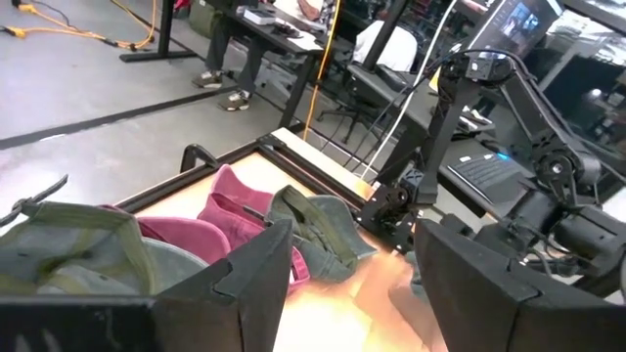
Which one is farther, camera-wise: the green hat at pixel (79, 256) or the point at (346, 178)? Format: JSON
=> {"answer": "point at (346, 178)"}
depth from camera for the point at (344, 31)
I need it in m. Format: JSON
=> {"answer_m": 3.4}
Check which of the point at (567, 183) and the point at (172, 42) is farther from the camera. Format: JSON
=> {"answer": "point at (172, 42)"}
